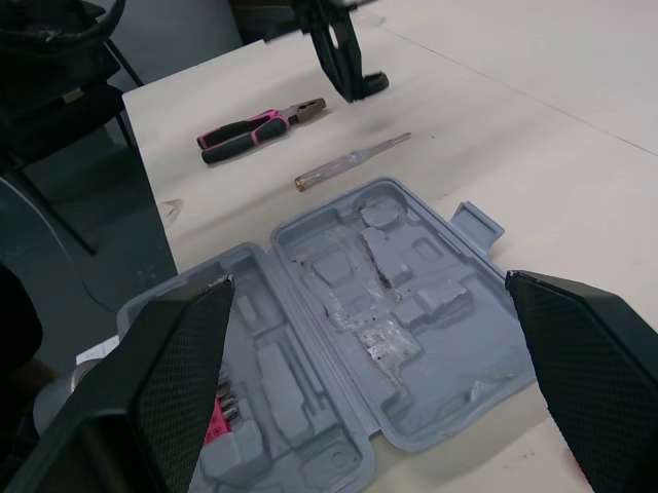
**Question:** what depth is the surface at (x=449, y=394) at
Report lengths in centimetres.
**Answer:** 22.9 cm

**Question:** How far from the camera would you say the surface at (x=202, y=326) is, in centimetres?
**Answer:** 7.8 cm

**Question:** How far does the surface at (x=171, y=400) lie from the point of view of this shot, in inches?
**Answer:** 2.5 in

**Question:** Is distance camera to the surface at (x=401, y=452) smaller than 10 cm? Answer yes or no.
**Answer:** No

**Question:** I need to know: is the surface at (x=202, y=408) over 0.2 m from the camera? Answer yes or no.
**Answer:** No

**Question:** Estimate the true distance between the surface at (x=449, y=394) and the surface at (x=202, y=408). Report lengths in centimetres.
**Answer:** 18.6 cm

